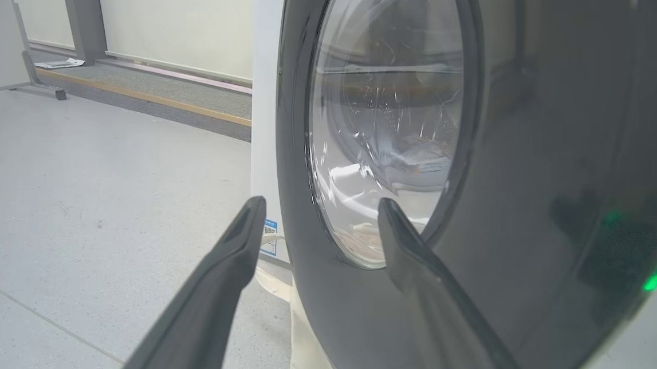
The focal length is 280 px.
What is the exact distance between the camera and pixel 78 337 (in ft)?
1.75

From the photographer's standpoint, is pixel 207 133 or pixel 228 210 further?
pixel 207 133

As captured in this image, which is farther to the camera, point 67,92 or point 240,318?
point 67,92

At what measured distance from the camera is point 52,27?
1.55 meters

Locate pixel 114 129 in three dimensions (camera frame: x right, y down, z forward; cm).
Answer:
(-103.9, -27.0, 134.2)

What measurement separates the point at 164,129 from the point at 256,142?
1.12m

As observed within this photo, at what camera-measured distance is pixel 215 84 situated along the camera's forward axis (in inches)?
60.02

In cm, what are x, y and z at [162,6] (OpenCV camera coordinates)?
(-87.1, -93.8, 141.8)

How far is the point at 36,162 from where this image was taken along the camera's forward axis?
1.02m

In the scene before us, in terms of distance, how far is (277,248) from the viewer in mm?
671

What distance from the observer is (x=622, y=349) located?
629 mm

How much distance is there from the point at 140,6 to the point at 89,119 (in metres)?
0.67

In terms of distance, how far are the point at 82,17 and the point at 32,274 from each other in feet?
5.33

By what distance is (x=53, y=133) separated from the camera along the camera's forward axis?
1242 mm

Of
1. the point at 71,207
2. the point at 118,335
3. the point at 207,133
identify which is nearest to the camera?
the point at 118,335

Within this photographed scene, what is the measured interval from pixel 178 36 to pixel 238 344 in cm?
158.0

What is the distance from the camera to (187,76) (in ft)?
5.11

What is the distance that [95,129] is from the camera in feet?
4.31

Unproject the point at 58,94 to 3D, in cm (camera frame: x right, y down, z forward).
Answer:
(-153.0, -51.3, 152.6)

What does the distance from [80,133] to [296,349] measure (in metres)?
1.46

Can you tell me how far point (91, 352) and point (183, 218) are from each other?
404 mm

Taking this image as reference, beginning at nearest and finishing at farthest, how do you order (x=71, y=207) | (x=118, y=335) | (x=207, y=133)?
(x=118, y=335)
(x=71, y=207)
(x=207, y=133)
